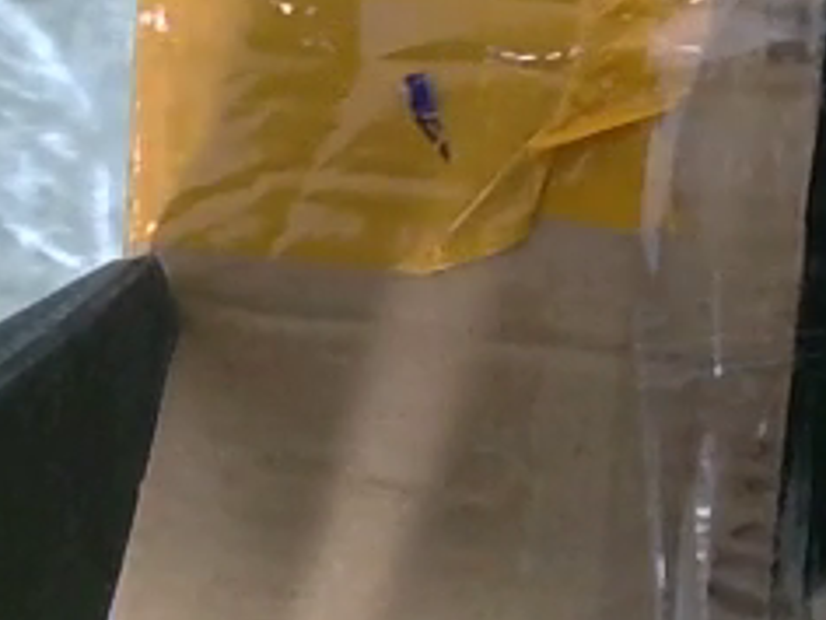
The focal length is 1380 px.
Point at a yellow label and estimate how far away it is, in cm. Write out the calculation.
Position in the image: (404, 26)
Endpoints: (142, 29), (672, 67)
Size in the image = √((672 − 142)² + (67 − 29)²) = 531 px
Real size ≈ 5.7 cm
Distance = focal length × real size ÷ size in the image = 1380 × 5.7 ÷ 531 = 14.8 cm
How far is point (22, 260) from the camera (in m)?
0.341
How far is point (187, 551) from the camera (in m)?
0.152
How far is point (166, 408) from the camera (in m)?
0.151
